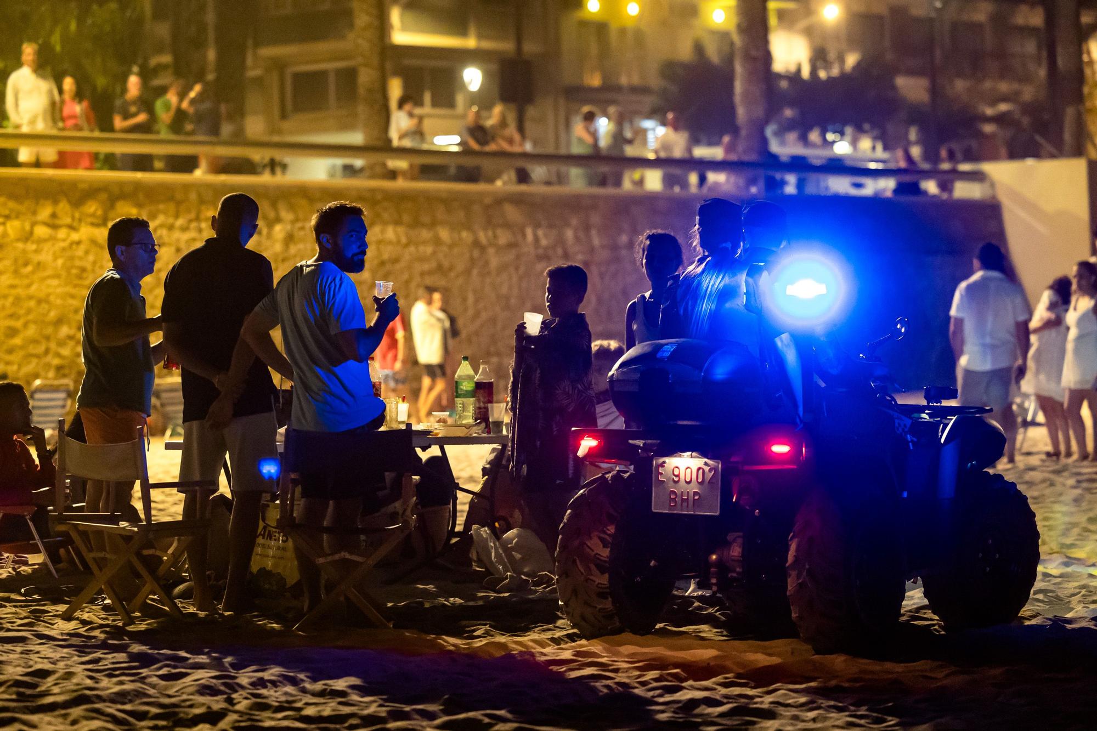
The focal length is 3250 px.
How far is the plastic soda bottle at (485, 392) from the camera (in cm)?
1675.0
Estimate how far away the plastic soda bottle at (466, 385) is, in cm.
1685.9
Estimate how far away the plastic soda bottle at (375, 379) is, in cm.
1703.1
